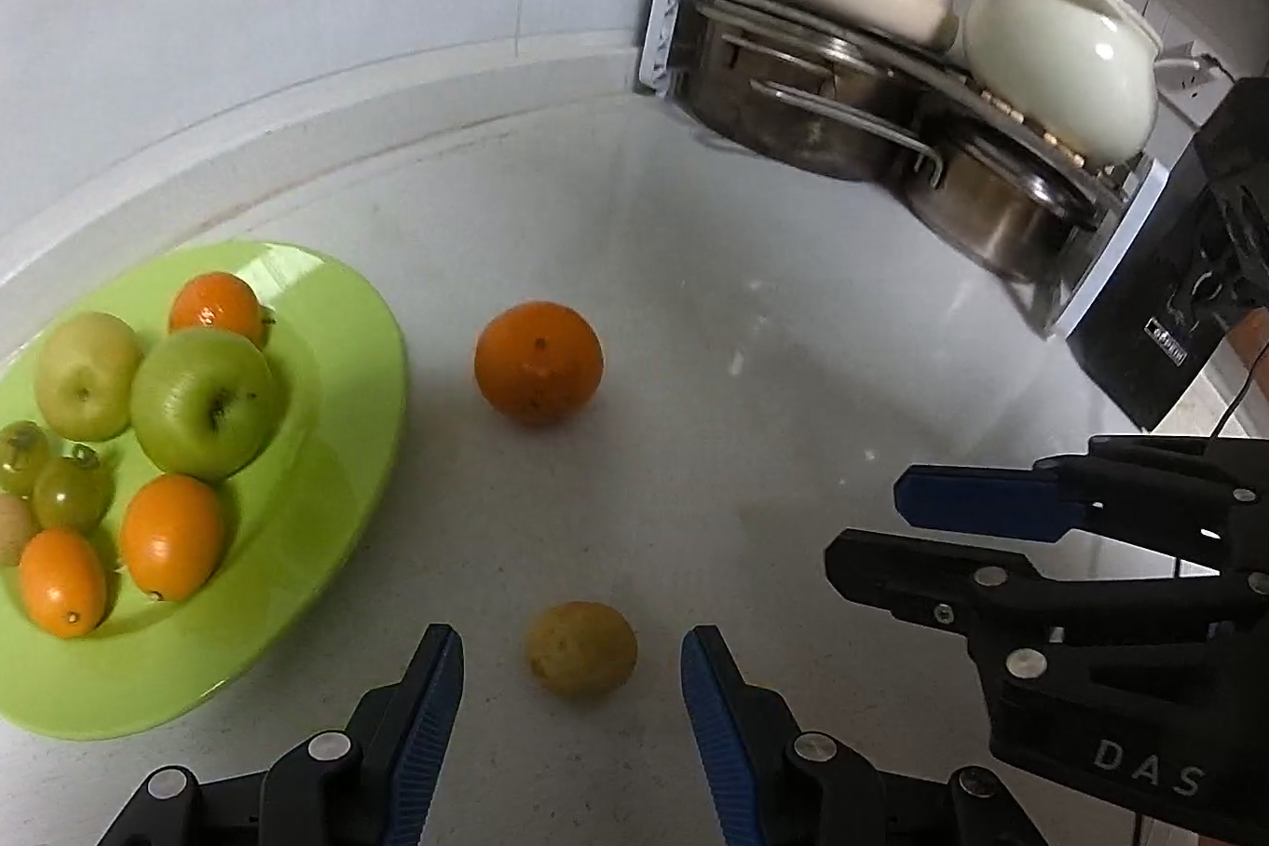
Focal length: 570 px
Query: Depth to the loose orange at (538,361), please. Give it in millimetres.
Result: Depth: 174 mm.
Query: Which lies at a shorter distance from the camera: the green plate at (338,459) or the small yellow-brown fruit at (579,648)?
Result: That would be the small yellow-brown fruit.
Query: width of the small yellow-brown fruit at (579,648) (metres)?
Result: Just about 0.029 m.
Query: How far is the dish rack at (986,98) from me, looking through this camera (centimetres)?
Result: It's roughly 23.2 cm from the lens.
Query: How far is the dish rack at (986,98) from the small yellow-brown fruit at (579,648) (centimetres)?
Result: They're about 41.4 cm apart.
